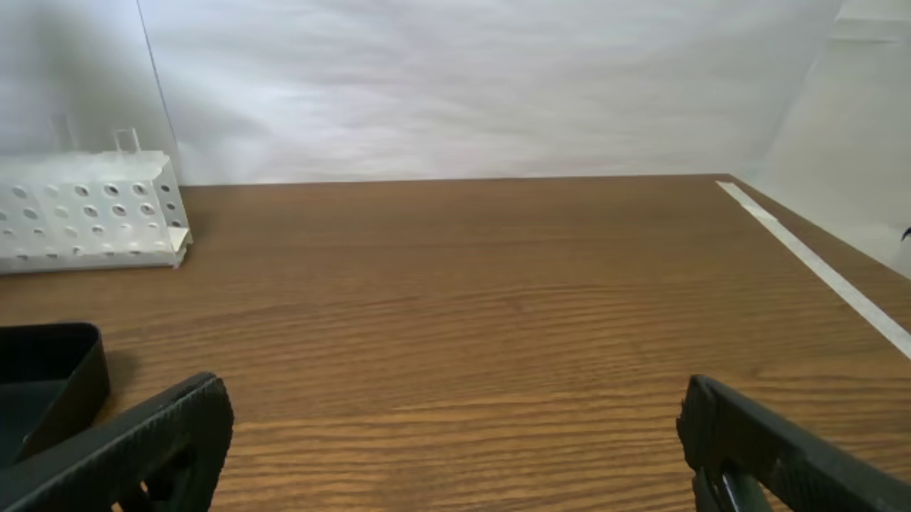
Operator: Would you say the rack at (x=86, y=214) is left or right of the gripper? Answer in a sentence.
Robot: Relative to my fingers, the rack at (x=86, y=214) is on my left.
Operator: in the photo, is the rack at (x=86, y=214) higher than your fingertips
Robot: Yes.
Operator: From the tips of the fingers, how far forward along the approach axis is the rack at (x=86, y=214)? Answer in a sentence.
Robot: Depth-wise, along the approach, the rack at (x=86, y=214) lies in front of the fingers by 260 millimetres.
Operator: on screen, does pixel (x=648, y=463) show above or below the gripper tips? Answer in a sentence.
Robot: In the photo, pixel (x=648, y=463) is below the gripper tips.
